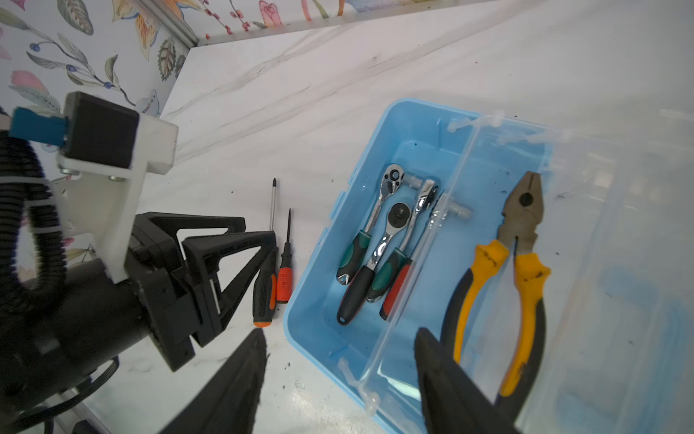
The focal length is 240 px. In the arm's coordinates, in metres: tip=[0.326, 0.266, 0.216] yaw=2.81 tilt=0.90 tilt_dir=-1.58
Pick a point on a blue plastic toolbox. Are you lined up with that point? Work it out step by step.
Blue plastic toolbox: pixel (613, 382)
Where the gripper would land if lowered vertically: (401, 318)
Error right in the image ~ 0.166 m
Error up in the image ~ -0.043 m
Image right, in the arm's axes = (cos(yaw), sin(yaw)) = (cos(2.81), sin(2.81)) = (-0.946, 0.326)
Image up, in the arm's axes = (-sin(yaw), cos(yaw)) = (-0.326, -0.946)
Move = error right * image right + error up * image up = 0.166 * (-0.946, 0.326) + (-0.043) * (-0.326, -0.946) = (-0.143, 0.095) m
Goal = tip + move = (0.326, 0.266) + (-0.143, 0.095) = (0.183, 0.361) m
Distance to move = sqrt((-0.143)**2 + 0.095**2) = 0.172 m
Lined up (within 0.02 m)? 0.172 >= 0.02, so no
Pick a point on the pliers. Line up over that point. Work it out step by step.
Pliers: pixel (521, 213)
Where the gripper would land if lowered vertically: (401, 318)
Error right in the image ~ 0.106 m
Error up in the image ~ 0.071 m
Image right, in the arm's axes = (cos(yaw), sin(yaw)) = (cos(2.81), sin(2.81)) = (-0.946, 0.326)
Image up, in the arm's axes = (-sin(yaw), cos(yaw)) = (-0.326, -0.946)
Move = error right * image right + error up * image up = 0.106 * (-0.946, 0.326) + 0.071 * (-0.326, -0.946) = (-0.123, -0.033) m
Goal = tip + move = (0.326, 0.266) + (-0.123, -0.033) = (0.203, 0.233) m
Distance to move = sqrt((-0.123)**2 + (-0.033)**2) = 0.127 m
Lined up before moving (within 0.02 m)? 0.127 >= 0.02, so no
